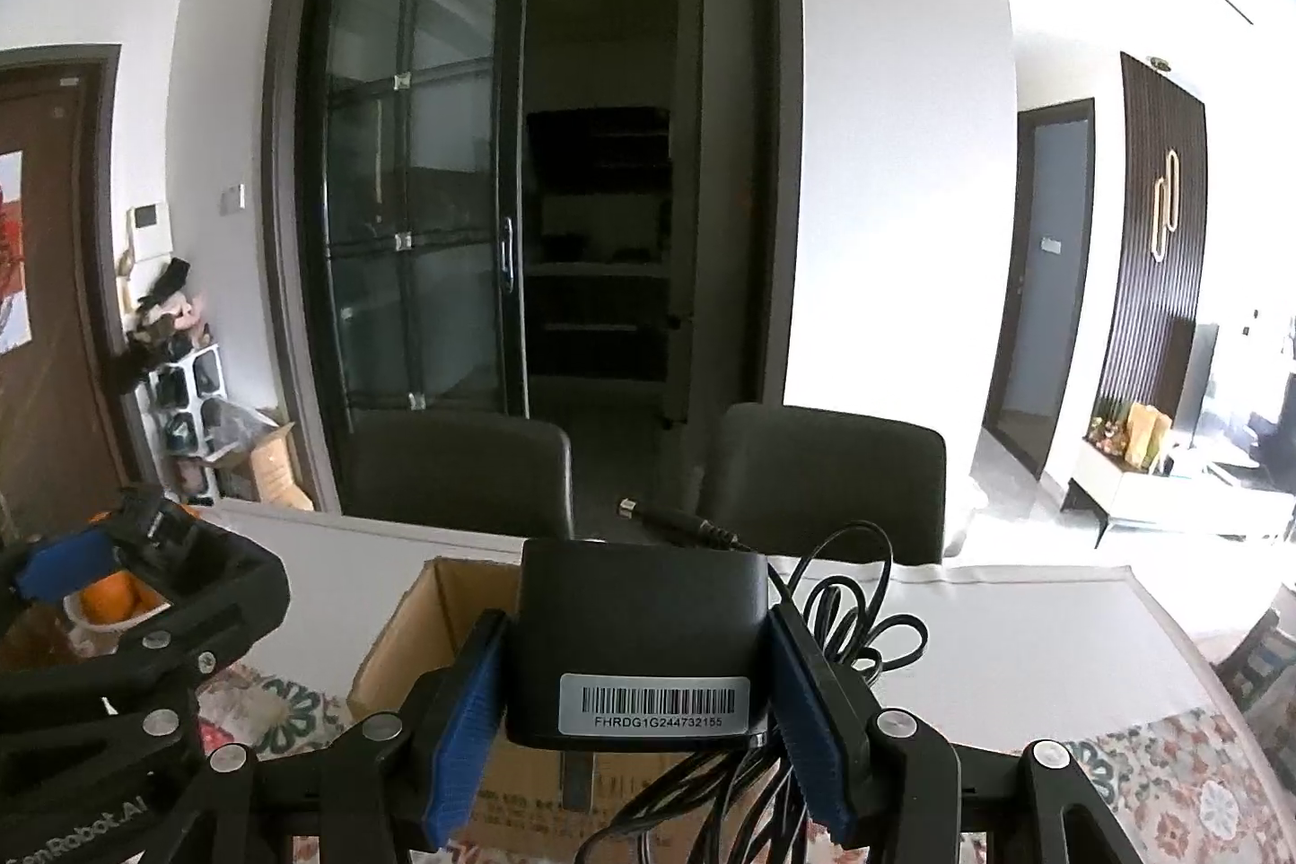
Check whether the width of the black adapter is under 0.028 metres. No.
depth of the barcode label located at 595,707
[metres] 0.096
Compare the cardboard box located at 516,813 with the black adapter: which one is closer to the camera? black adapter
